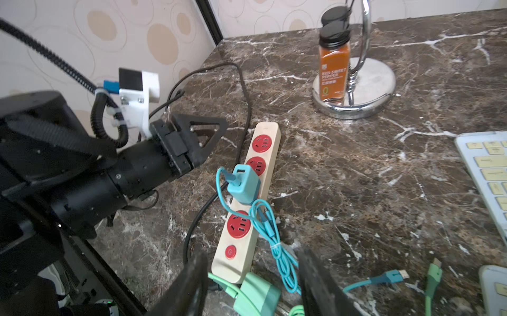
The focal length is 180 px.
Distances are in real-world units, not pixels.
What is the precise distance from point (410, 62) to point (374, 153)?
0.698ft

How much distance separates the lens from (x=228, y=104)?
0.461 metres

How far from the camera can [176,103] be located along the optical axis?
0.543 m

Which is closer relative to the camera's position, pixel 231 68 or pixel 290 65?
pixel 290 65

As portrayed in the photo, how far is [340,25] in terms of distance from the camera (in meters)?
0.255

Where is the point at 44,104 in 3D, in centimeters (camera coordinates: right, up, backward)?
(-15.3, 3.6, -13.0)

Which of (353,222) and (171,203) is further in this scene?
(171,203)

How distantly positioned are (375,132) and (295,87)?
195 mm

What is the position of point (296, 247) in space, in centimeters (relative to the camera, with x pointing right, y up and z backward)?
(6.2, -11.7, -24.6)

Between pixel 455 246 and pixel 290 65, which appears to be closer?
pixel 455 246

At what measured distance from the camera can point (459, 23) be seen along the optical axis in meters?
0.355

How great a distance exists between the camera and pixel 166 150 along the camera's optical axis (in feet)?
0.659

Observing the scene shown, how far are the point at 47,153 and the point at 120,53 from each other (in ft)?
1.541

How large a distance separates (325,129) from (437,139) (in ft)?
0.508

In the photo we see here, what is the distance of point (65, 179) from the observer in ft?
0.481

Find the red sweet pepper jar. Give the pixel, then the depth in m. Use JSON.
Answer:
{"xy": [333, 71], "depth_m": 0.280}

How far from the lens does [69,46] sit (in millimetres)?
391

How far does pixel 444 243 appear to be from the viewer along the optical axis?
0.201 meters
